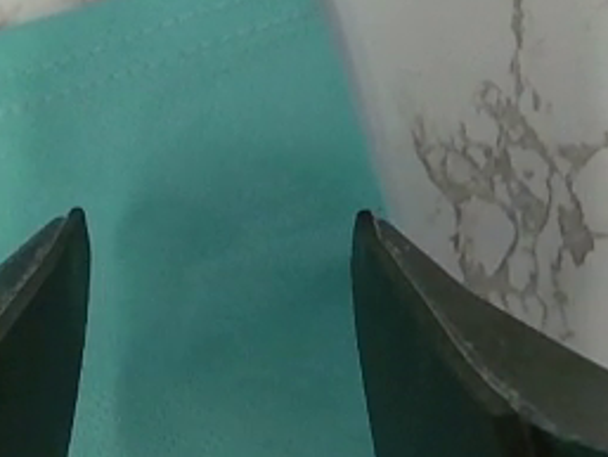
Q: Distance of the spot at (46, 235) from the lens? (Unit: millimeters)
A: Roughly 137 mm.
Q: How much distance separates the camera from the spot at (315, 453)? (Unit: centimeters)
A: About 16.1 cm.
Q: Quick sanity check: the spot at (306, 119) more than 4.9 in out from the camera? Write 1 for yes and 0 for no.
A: 1
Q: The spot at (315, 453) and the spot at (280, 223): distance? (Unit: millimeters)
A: Around 39 mm, point to point.
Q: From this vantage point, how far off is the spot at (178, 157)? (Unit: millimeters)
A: The depth is 165 mm.
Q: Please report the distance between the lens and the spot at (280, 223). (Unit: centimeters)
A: Looks like 16.2 cm.
